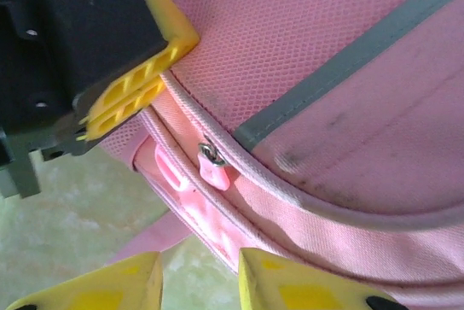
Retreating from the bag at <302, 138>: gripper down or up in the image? down
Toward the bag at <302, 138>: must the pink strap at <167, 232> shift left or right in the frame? right
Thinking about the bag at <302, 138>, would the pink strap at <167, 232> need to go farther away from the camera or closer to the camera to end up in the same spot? closer
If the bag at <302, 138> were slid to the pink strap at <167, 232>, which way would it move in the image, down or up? down
